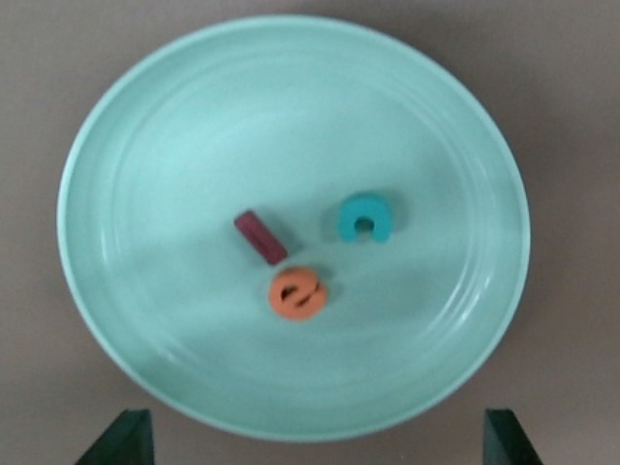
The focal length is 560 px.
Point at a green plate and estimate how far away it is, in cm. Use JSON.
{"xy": [149, 334], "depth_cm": 25.9}
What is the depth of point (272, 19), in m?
0.197
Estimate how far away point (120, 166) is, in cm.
23.5
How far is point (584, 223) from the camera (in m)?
0.259
